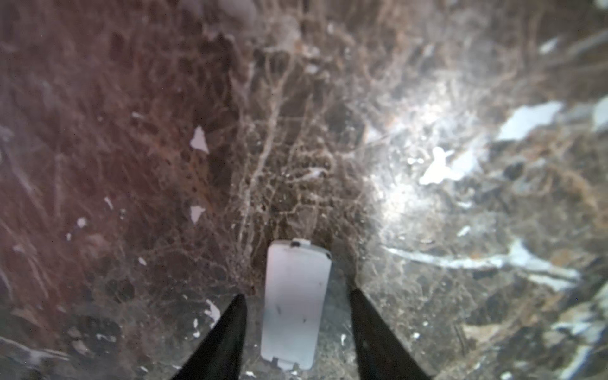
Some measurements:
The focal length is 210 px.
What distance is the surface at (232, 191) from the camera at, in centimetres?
Around 7.9 cm

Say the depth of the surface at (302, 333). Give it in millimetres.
Around 90 mm

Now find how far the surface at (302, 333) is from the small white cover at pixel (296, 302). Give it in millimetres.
Around 15 mm

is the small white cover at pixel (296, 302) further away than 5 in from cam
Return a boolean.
False

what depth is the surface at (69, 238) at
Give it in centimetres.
Around 9.7 cm

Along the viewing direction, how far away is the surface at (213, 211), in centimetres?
Around 8.4 cm

